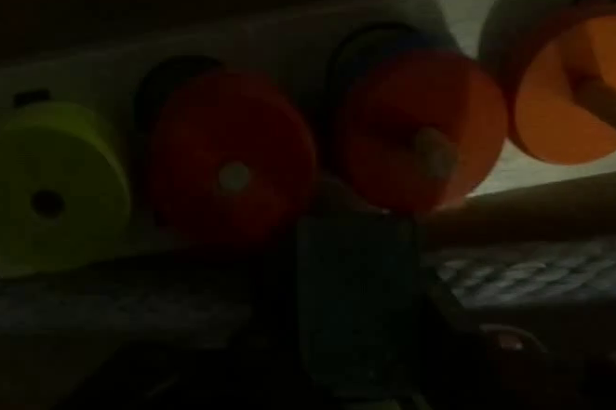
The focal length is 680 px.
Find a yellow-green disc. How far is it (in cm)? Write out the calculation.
Position in the image: (47, 186)
Edges: (21, 106), (67, 268)
Apparent span = √((67 − 21)² + (268 − 106)²) = 168 px
True span ≈ 3.7 cm
Distance from the camera = focal length × true span ÷ apparent span = 680 × 3.7 ÷ 168 = 15.0 cm
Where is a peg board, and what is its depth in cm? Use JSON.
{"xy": [484, 14], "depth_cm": 15.5}
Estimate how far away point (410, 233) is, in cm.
15.2
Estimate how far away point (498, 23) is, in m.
0.16
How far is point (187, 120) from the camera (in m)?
0.14
